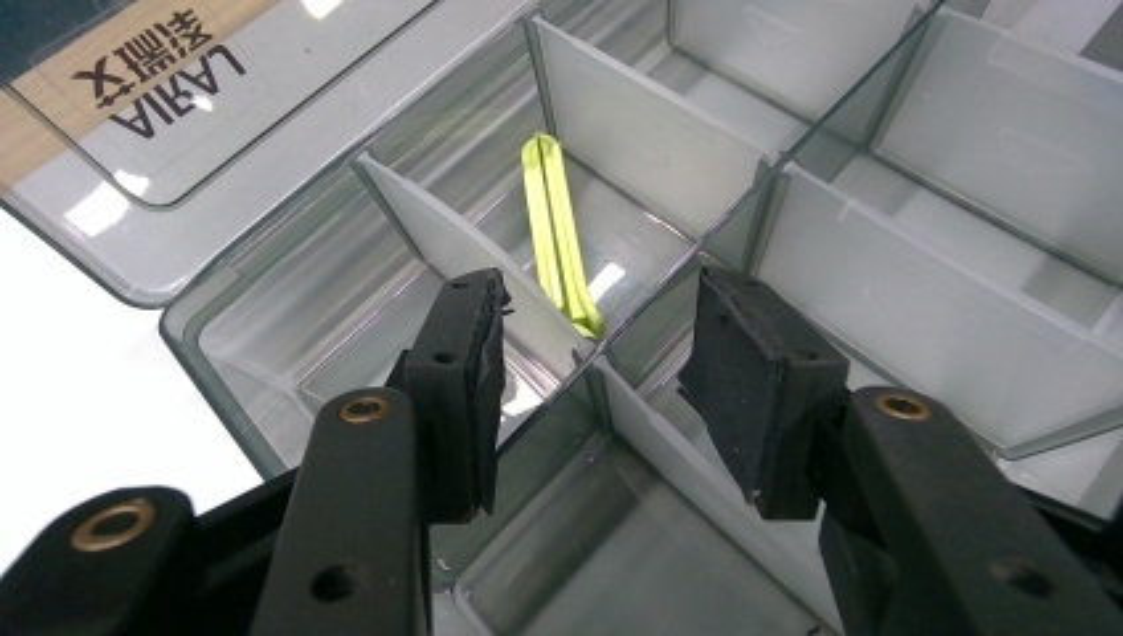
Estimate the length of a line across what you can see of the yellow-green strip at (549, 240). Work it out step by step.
True size ~ 1.0 cm
Endpoints: (532, 245), (576, 234)
Size in pixels = sqrt((576 - 532)**2 + (245 - 234)**2) = 45 px
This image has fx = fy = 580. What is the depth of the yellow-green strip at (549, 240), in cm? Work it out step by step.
Depth = focal length * true size / size in pixels = 580 * 1.0 / 45 = 12.9 cm
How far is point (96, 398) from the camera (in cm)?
14.9
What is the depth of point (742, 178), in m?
0.110
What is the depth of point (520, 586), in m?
0.115
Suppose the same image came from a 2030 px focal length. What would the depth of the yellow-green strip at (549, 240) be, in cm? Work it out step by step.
Depth = focal length * true size / size in pixels = 2030 * 1.0 / 45 = 45.1 cm
